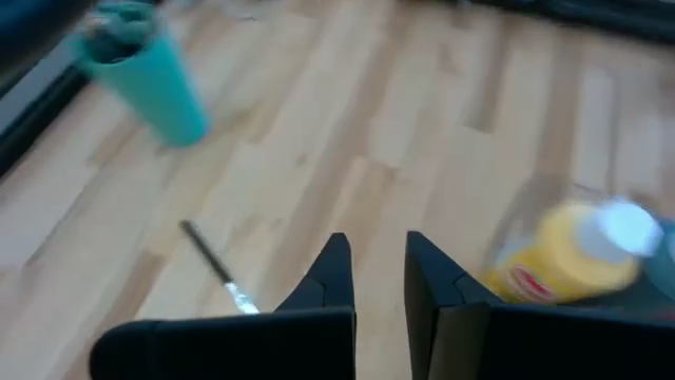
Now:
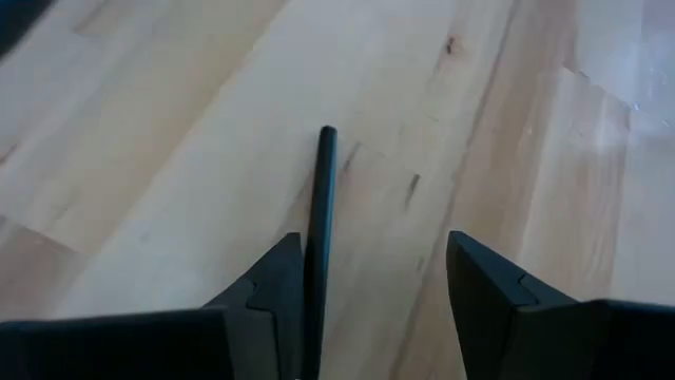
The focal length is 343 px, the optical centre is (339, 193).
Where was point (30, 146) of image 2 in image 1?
[149, 231]
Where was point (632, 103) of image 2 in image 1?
[398, 167]
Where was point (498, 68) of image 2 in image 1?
[323, 166]
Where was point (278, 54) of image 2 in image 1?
[226, 183]
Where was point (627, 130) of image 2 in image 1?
[392, 182]
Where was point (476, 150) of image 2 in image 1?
[306, 206]
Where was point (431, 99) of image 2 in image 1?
[288, 188]
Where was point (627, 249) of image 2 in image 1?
[378, 239]
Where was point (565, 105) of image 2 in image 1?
[357, 176]
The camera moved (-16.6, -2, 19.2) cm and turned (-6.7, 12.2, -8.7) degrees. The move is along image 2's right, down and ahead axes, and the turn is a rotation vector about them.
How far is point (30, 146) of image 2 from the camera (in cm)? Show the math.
Match in image 1: (149, 231)
Lens distortion: small
Without the rotation = (149, 231) rotated by (6.7, -12.2, 8.7) degrees = (38, 154)
Shift in x = 38 - 30 = 8 px, too small to triangulate
Depth: about 10.7 cm
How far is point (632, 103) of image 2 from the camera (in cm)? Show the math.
Match in image 1: (398, 167)
Lens distortion: small
Without the rotation = (398, 167) rotated by (6.7, -12.2, 8.7) degrees = (331, 131)
Shift in x = 331 - 632 = -301 px
Pixels from centre = 331 - 339 = -8 px
Depth = (focal length * move right - pixels from centre * move ahead) / shift = (343 * (-16.6) - (-8) * 19.2) / (-301) = (-5693.8 - (-153.6)) / (-301) = -5540.2 / (-301) = 18.4 cm
